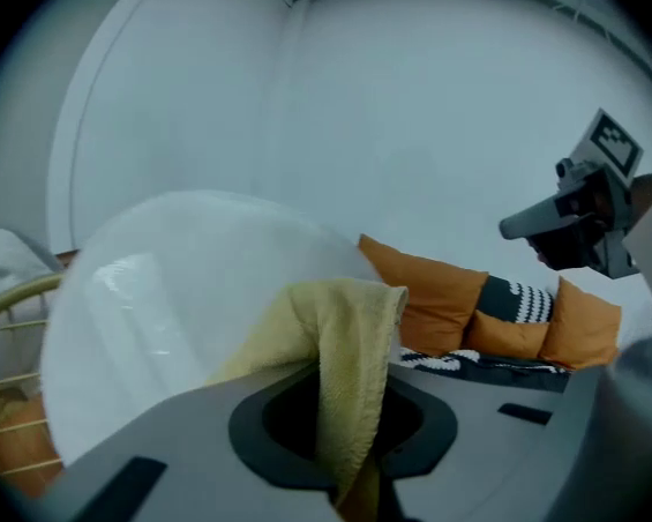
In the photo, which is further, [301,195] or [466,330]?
[301,195]

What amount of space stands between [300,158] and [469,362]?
3.997 feet

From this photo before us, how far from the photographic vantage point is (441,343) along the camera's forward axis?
1.642 ft

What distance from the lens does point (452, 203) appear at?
63.1 centimetres

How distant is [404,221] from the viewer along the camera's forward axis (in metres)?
0.736

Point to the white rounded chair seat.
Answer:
[162, 301]

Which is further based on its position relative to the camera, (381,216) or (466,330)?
(381,216)

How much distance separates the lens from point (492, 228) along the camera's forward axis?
572mm

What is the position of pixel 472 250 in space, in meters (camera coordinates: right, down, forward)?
(0.640, -0.054, 0.621)

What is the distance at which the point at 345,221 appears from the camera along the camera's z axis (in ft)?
2.818

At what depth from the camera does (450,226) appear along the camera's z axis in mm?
650

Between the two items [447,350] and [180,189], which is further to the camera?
[180,189]

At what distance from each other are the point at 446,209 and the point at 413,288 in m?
0.393

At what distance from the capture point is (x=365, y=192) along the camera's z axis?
2.601ft

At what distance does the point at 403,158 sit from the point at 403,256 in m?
0.456

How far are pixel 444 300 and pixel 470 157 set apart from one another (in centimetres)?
63.7

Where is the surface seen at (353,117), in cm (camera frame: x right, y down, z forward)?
(13.2, -73.8, 74.5)

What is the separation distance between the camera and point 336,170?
0.837m
